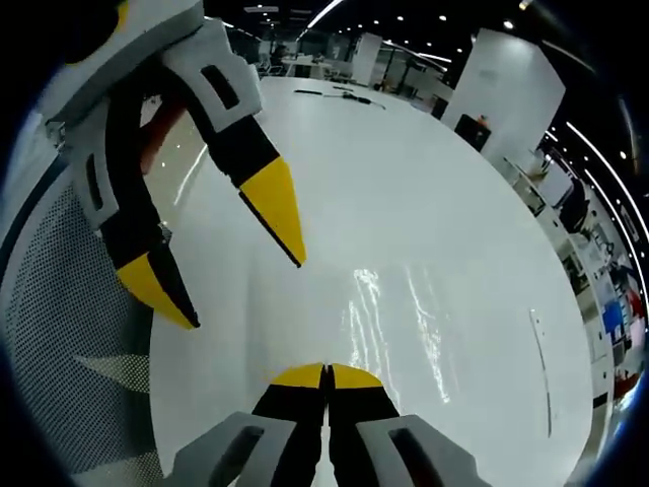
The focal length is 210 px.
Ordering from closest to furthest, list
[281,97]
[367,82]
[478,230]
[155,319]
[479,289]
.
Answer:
[155,319], [479,289], [478,230], [281,97], [367,82]

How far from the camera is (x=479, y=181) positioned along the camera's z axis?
1.830 feet

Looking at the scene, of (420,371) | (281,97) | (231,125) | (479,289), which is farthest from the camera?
(281,97)

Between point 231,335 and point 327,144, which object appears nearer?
point 231,335

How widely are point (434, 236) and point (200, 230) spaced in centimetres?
33.5

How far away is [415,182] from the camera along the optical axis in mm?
399

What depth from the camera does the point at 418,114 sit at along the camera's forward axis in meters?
1.021

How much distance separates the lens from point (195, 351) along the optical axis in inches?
6.02

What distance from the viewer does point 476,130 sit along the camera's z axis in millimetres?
1518

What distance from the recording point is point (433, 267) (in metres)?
0.270

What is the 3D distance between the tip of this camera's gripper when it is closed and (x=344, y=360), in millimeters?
64

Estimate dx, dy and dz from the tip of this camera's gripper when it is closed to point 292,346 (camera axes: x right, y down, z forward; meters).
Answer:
(-0.041, 0.023, 0.051)

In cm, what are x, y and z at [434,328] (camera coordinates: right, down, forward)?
(12.6, 8.0, 21.6)

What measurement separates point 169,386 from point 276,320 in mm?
125

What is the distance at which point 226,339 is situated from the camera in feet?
0.551

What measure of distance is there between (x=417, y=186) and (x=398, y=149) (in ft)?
0.562

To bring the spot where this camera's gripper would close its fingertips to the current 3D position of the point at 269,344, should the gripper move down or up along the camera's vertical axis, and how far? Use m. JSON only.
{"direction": "down", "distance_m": 0.020}

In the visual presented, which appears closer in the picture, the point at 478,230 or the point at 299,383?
the point at 299,383

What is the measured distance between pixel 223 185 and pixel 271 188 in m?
0.246

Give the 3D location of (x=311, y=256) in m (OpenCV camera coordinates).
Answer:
(-0.016, -0.003, 0.239)

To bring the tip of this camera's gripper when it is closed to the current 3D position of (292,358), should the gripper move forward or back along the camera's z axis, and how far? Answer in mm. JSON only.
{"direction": "forward", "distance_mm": 44}

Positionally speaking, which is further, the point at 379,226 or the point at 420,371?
the point at 379,226

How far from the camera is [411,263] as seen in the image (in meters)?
0.265

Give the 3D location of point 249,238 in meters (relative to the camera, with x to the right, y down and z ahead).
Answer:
(-0.087, -0.023, 0.235)

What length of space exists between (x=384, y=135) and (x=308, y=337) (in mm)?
593

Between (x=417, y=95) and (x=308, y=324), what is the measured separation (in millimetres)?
5426

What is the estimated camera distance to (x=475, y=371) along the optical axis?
18.9 cm
